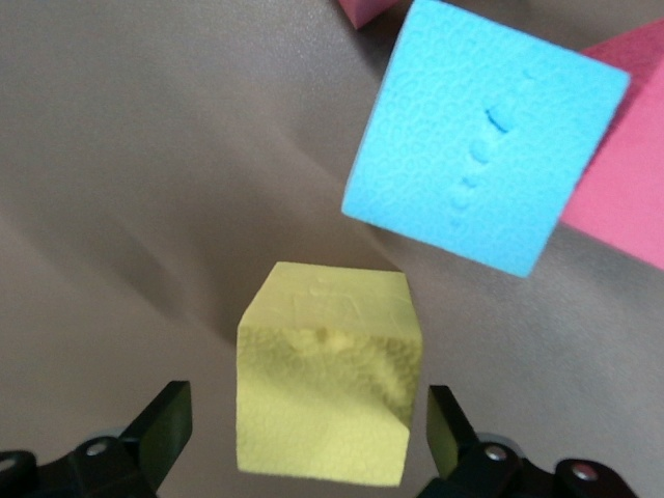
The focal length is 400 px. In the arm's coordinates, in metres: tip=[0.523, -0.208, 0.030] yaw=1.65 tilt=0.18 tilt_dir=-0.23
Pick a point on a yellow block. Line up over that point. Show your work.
Yellow block: at (330, 336)
Going straight down, the gripper lands at: (310, 405)
Gap right in the image ≈ 0.012 m
Gap up in the image ≈ 0.044 m
Image right, in the arm's axes = (cos(yaw), sin(yaw)) = (cos(1.65), sin(1.65)) = (-0.079, 0.997)
Image up, in the arm's axes = (-sin(yaw), cos(yaw)) = (-0.997, -0.079)
Move = gap right × image right + gap up × image up = 0.012 × (-0.079, 0.997) + 0.044 × (-0.997, -0.079) = (-0.045, 0.008) m
Goal = tip + move = (0.523, -0.208) + (-0.045, 0.008) = (0.478, -0.200) m
Distance to move = √((-0.045)² + 0.008²) = 0.046 m
Lined up before moving (within 0.02 m)? 0.046 ≥ 0.02, so no
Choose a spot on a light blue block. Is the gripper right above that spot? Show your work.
Light blue block: at (490, 119)
Going straight down, the gripper lands at: (310, 405)
Gap right in the image ≈ 0.056 m
Gap up in the image ≈ 0.108 m
Image right, in the arm's axes = (cos(yaw), sin(yaw)) = (cos(1.65), sin(1.65)) = (-0.079, 0.997)
Image up, in the arm's axes = (-sin(yaw), cos(yaw)) = (-0.997, -0.079)
Move = gap right × image right + gap up × image up = 0.056 × (-0.079, 0.997) + 0.108 × (-0.997, -0.079) = (-0.112, 0.047) m
Goal = tip + move = (0.523, -0.208) + (-0.112, 0.047) = (0.411, -0.161) m
Distance to move = √((-0.112)² + 0.047²) = 0.121 m
Lined up (within 0.02 m)? 0.121 ≥ 0.02, so no
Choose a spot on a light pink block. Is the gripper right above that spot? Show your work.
Light pink block: at (616, 202)
Going straight down, the gripper lands at: (310, 405)
Gap right in the image ≈ 0.093 m
Gap up in the image ≈ 0.085 m
Image right, in the arm's axes = (cos(yaw), sin(yaw)) = (cos(1.65), sin(1.65)) = (-0.079, 0.997)
Image up, in the arm's axes = (-sin(yaw), cos(yaw)) = (-0.997, -0.079)
Move = gap right × image right + gap up × image up = 0.093 × (-0.079, 0.997) + 0.085 × (-0.997, -0.079) = (-0.092, 0.086) m
Goal = tip + move = (0.523, -0.208) + (-0.092, 0.086) = (0.431, -0.122) m
Distance to move = √((-0.092)² + 0.086²) = 0.126 m
Lined up (within 0.02 m)? 0.126 ≥ 0.02, so no
